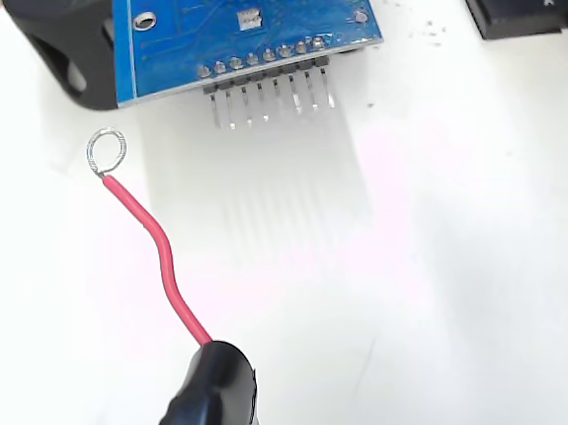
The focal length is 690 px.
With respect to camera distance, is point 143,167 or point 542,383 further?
point 143,167

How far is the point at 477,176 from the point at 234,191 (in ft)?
0.320

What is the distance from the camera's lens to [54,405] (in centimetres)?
25.0

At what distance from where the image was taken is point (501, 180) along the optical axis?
260 mm

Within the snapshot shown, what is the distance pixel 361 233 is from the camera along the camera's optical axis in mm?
260

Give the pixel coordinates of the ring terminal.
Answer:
[107,150]

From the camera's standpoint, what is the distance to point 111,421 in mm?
245

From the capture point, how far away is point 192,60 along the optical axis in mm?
207

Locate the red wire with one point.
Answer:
(166,252)

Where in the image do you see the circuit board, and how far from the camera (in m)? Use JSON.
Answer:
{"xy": [242, 31], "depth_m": 0.208}

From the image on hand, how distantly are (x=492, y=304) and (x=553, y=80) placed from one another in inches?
4.20

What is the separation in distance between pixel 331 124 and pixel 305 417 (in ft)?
0.390

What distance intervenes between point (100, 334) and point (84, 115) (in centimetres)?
10.4

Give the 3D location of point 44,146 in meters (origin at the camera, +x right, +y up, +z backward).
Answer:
(-0.111, 0.031, -0.296)

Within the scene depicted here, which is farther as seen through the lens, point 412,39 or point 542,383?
point 412,39

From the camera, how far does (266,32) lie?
207mm

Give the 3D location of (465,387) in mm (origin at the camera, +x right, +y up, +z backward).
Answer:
(66, -64, -233)

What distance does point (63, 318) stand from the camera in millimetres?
263

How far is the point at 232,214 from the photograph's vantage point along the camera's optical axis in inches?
10.64
